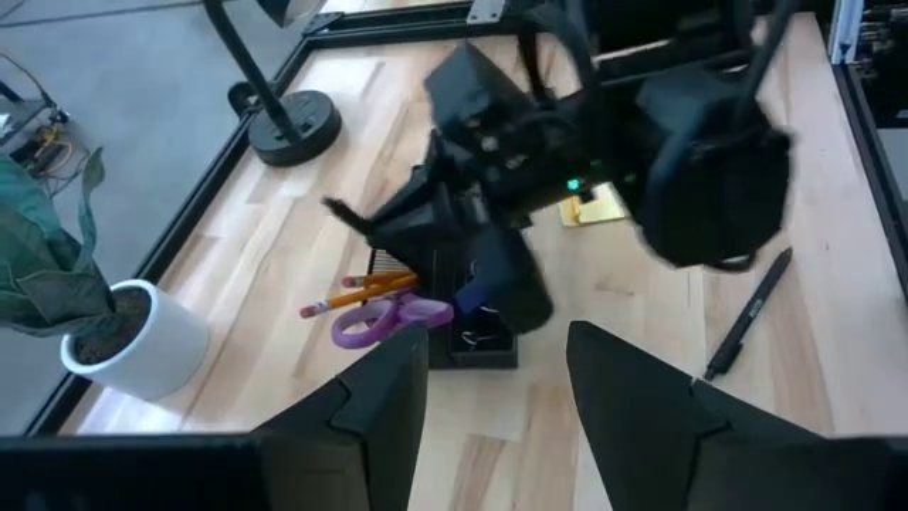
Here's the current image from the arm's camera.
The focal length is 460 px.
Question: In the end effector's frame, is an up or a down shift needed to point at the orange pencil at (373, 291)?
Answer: down

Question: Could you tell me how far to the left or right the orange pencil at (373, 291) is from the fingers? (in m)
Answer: 0.074 meters to the left

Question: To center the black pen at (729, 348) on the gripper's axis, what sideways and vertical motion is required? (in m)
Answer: 0.203 meters to the right, 0.132 meters down

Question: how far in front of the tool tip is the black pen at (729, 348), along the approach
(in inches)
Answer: 8.6 inches

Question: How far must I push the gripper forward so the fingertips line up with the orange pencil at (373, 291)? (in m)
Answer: 0.218 meters

